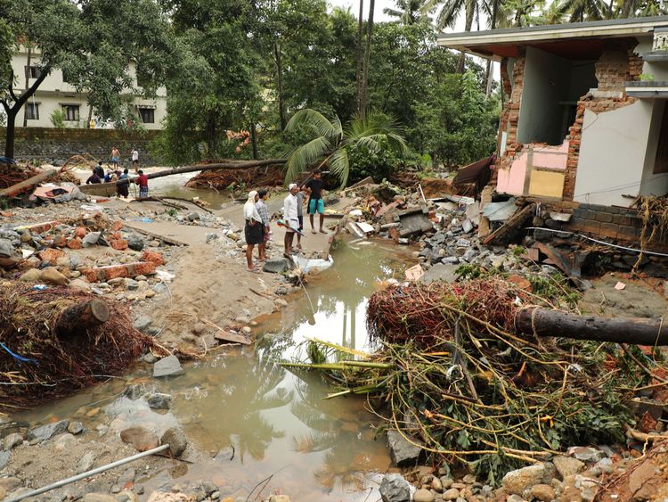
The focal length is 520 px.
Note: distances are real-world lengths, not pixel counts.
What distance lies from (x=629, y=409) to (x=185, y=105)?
66.4 ft

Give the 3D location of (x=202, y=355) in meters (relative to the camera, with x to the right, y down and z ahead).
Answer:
(-1.74, 1.38, 6.86)

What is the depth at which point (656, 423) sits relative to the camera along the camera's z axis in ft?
14.8

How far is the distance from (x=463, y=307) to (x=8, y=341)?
4.77 m

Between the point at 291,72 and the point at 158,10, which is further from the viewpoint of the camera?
the point at 291,72

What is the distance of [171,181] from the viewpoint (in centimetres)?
2561

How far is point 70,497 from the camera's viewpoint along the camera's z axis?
4.07 m

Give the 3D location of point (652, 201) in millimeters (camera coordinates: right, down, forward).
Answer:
(5330, -835, 8664)

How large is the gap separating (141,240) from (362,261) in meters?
4.94

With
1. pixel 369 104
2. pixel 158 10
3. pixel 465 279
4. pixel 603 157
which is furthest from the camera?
pixel 369 104

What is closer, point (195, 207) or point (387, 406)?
point (387, 406)

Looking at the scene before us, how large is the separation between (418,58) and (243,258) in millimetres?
16021

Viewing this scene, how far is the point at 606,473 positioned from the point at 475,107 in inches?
726

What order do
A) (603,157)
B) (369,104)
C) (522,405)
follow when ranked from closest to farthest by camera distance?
1. (522,405)
2. (603,157)
3. (369,104)

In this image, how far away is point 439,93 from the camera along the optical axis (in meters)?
21.3

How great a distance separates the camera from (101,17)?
1299cm

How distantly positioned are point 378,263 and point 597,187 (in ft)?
15.7

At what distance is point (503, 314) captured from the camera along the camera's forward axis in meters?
5.15

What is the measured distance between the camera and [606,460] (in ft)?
13.2

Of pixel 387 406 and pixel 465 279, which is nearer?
pixel 387 406

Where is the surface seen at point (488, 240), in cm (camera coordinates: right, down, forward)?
(328, -23, 1100)

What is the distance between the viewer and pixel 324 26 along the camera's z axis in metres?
21.8

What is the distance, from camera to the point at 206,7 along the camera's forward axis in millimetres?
19531
